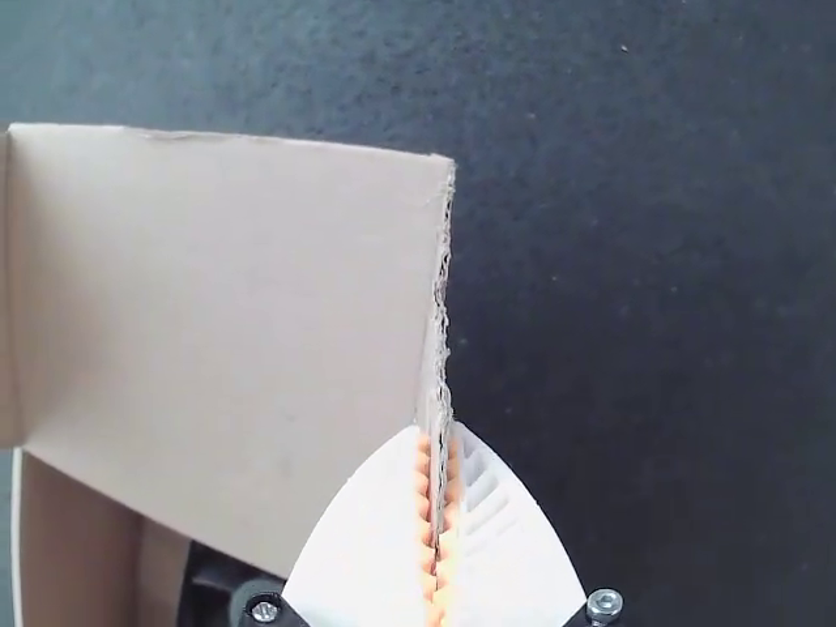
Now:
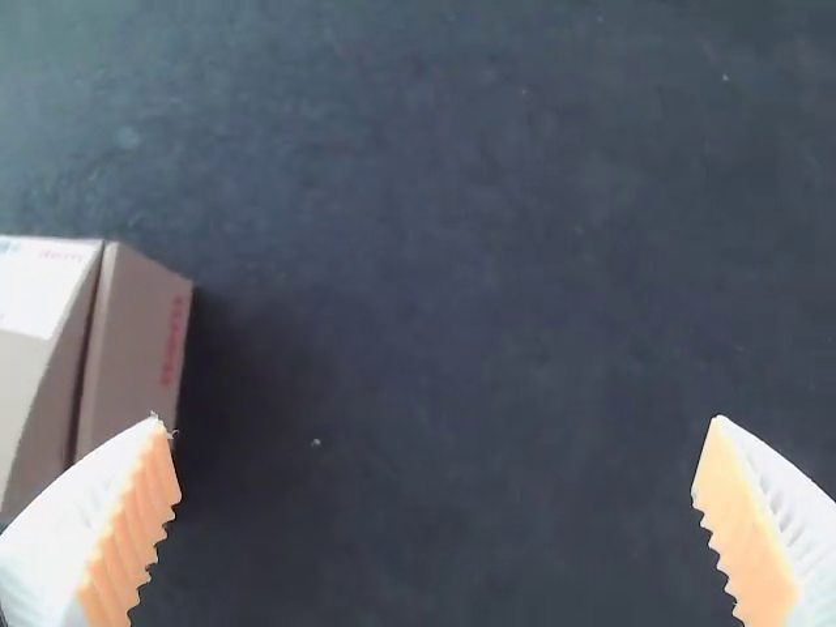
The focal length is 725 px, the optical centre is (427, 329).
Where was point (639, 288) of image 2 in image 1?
out of view
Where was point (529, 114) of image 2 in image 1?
out of view
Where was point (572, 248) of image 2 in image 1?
out of view
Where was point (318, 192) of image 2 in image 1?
[663, 440]
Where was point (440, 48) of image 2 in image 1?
[822, 238]
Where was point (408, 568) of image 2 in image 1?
out of view
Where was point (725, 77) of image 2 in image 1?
out of view
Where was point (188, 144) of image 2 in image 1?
[478, 334]
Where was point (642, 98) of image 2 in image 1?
out of view
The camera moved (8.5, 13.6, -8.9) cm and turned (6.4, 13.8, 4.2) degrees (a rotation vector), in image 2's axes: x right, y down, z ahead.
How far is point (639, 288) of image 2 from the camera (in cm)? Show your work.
Match in image 1: out of view, so can't triangulate
Estimated depth ≈ 33.7 cm
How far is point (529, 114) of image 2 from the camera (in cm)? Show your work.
Match in image 1: out of view, so can't triangulate
Estimated depth ≈ 35.6 cm
